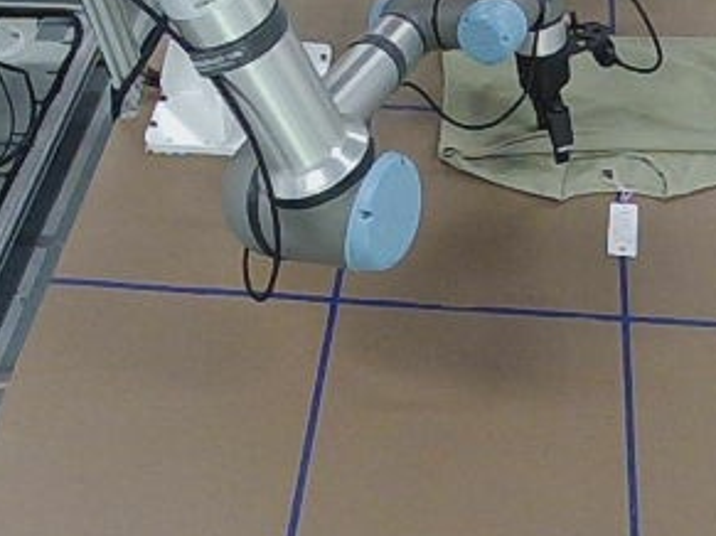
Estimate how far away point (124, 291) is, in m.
1.260
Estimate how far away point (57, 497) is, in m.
1.083
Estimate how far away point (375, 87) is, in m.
1.092
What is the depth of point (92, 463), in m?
1.109
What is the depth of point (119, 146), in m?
1.418
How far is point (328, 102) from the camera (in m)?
0.813
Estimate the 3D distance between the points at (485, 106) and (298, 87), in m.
0.724
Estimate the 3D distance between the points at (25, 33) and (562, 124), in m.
2.133
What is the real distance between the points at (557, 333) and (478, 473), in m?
0.235
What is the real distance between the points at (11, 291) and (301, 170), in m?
1.790
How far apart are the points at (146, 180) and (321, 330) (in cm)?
40.2
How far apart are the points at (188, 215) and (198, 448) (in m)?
0.397
